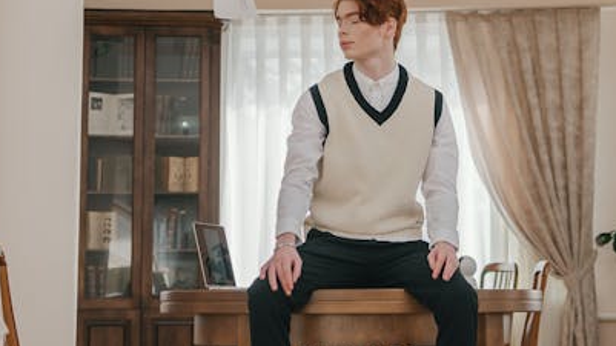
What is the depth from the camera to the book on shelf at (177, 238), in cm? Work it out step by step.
Opposite edges: (174, 205), (174, 264)
Physical span parallel to the image plane ~ 35.9 cm
Span in pixels = 264 - 205 = 59 px
Focal length ~ 1590 px
Distance from the camera = focal length * physical span / span in pixels = 1590 * 35.9 / 59 = 967.5 cm
